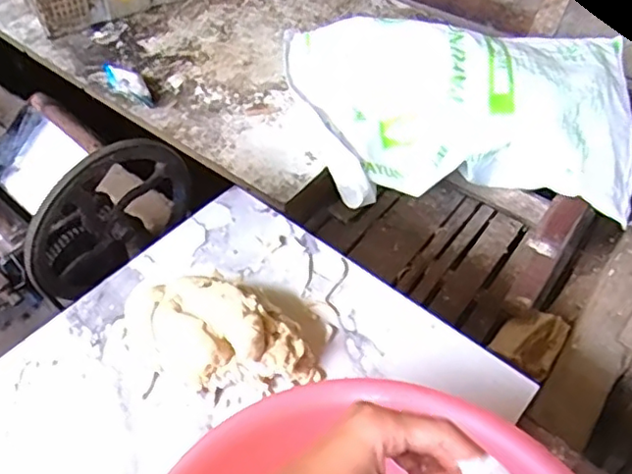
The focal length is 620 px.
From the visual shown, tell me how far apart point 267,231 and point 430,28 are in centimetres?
61.5

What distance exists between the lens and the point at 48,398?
2.236ft

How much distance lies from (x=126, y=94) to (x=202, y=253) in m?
0.647

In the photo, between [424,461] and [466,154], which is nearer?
[424,461]

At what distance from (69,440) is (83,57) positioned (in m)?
1.039

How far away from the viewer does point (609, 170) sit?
114.5 cm

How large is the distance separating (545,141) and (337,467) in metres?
0.920

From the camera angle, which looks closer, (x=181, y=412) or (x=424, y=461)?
(x=424, y=461)

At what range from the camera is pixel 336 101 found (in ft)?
4.017

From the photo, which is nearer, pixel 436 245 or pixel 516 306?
pixel 516 306

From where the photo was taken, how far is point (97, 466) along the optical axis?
0.647m

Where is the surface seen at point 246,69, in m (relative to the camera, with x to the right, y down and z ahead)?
(-0.162, -0.392, 1.433)

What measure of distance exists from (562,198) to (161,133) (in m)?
0.801

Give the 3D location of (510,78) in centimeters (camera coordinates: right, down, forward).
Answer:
(35.3, -28.8, 112.6)

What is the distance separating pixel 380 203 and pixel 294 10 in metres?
0.586

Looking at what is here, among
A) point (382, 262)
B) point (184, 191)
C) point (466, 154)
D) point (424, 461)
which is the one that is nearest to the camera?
point (424, 461)

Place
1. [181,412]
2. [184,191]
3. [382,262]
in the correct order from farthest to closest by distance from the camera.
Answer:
[382,262]
[184,191]
[181,412]

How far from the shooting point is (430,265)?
1.313 meters

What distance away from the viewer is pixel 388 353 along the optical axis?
0.735 metres

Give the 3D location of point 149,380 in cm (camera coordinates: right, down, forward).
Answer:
(-18.9, 16.3, 69.8)

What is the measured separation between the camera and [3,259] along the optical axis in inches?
31.33

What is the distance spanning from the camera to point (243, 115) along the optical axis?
1.331 metres

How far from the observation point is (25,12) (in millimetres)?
1510
